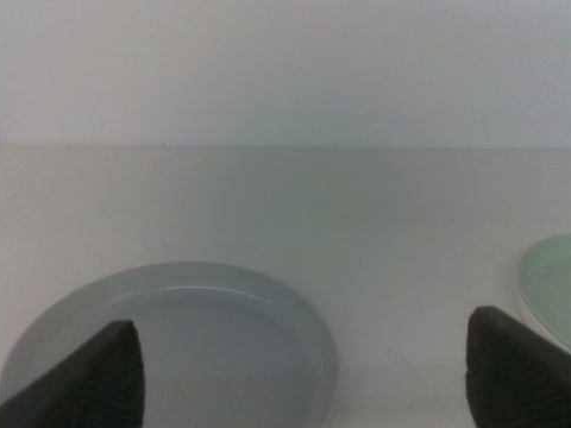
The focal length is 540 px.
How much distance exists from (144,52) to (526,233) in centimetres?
42.4

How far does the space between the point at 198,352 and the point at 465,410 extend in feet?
0.53

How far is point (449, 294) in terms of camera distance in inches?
15.86

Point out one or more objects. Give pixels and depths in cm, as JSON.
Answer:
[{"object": "grey-blue bowl", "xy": [175, 339], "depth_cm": 34.4}]

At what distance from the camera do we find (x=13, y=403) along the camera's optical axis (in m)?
0.08

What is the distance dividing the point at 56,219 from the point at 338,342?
0.914 feet

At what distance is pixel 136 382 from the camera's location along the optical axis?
112mm

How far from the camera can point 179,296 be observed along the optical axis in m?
0.38

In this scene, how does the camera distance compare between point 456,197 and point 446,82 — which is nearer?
point 456,197

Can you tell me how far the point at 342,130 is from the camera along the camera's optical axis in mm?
634

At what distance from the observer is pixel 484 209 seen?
53.0 cm

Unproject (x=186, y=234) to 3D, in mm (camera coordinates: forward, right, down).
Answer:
(462, -85, 18)

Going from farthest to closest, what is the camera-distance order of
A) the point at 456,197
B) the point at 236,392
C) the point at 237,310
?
the point at 456,197 → the point at 237,310 → the point at 236,392

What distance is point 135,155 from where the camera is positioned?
2.007 feet

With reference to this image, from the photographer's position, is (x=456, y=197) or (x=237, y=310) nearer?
(x=237, y=310)

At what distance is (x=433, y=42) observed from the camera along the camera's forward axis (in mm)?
590

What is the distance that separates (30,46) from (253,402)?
0.46m

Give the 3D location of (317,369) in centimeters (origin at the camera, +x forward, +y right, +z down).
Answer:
(32.5, 1.9, 9.4)
